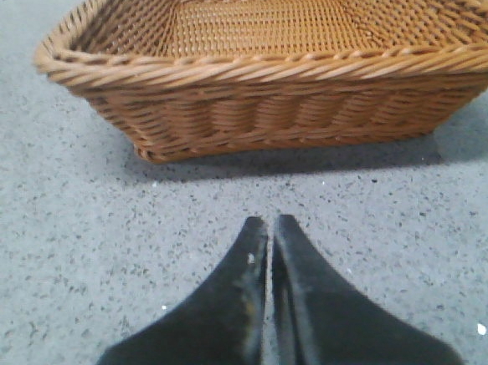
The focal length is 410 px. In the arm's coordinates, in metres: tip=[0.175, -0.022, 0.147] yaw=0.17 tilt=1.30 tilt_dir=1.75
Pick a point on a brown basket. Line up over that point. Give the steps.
Brown basket: pixel (209, 59)
Where the gripper would land: (263, 349)
Error right in the image ≈ -0.024 m
Error up in the image ≈ 0.089 m
Image right, in the arm's axes = (cos(yaw), sin(yaw)) = (cos(0.17), sin(0.17)) = (0.986, 0.169)
Image up, in the arm's axes = (-sin(yaw), cos(yaw)) = (-0.169, 0.986)
Move = error right × image right + error up × image up = -0.024 × (0.986, 0.169) + 0.089 × (-0.169, 0.986) = (-0.039, 0.084) m
New position = tip + move = (0.175, -0.022) + (-0.039, 0.084) = (0.136, 0.062) m
Length of the move = √((-0.039)² + 0.084²) = 0.093 m
Lined up already (within 0.02 m)? 0.093 ≥ 0.02, so no
